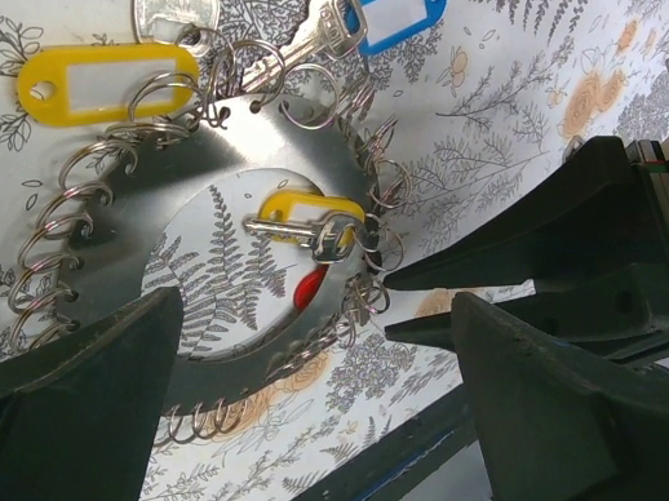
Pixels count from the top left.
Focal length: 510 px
Operator: you're the gripper. is the blue-tagged key at [394, 9] less than 7cm from your fingertips?
Robot: no
Operator: Which side would I find the yellow-tagged key at [111, 72] on relative to my fingers, left or right?
Robot: left
